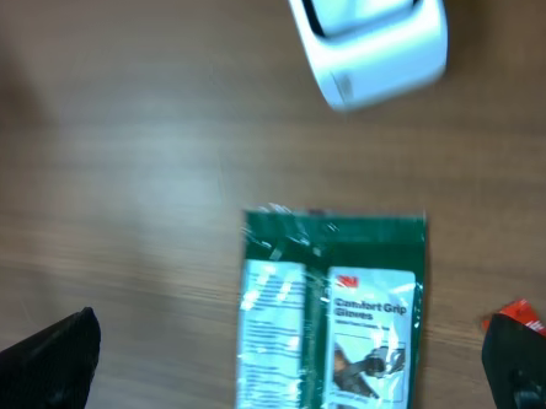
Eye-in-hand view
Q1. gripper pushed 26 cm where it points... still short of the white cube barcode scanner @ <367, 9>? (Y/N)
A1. N

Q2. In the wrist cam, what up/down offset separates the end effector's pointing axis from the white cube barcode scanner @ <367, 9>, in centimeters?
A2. up: 6.9

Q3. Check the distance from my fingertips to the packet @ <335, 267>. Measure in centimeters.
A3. 20.4

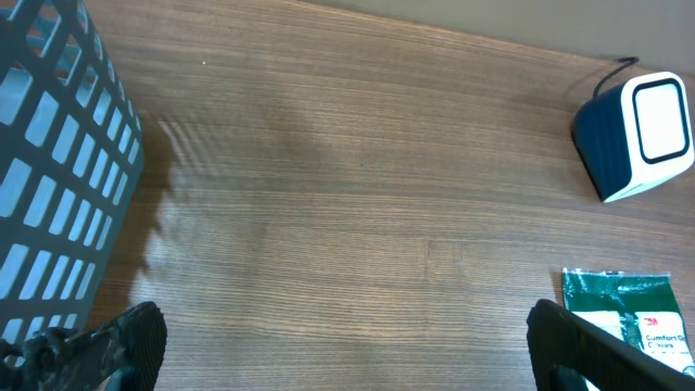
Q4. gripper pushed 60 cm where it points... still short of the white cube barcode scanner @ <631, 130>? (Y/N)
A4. N

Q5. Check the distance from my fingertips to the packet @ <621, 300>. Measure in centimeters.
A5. 40.7

